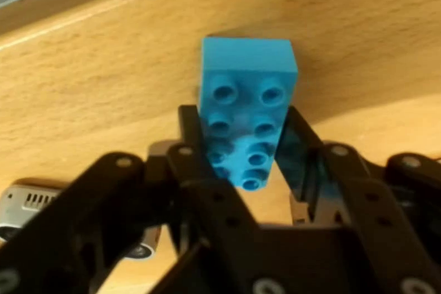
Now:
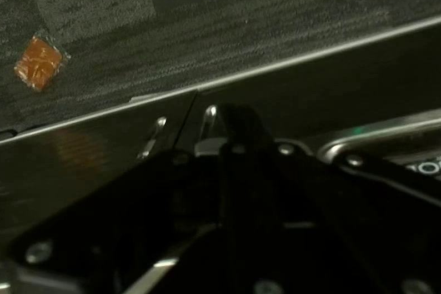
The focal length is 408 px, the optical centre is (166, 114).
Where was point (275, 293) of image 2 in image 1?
on the gripper
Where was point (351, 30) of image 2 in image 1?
out of view
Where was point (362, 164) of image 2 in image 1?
on the gripper
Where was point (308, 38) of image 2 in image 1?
out of view
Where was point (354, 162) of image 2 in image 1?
on the gripper
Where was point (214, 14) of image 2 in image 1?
out of view
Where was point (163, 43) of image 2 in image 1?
out of view
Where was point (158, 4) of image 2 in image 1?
out of view
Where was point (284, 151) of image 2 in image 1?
on the gripper
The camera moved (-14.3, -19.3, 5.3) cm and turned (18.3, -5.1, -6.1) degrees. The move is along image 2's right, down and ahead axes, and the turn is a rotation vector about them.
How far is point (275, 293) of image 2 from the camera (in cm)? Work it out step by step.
In image 1: it moves with the camera, so can't triangulate
Depth ≈ 6.7 cm
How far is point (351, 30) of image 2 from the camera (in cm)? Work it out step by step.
In image 1: out of view, so can't triangulate
Depth ≈ 98.3 cm
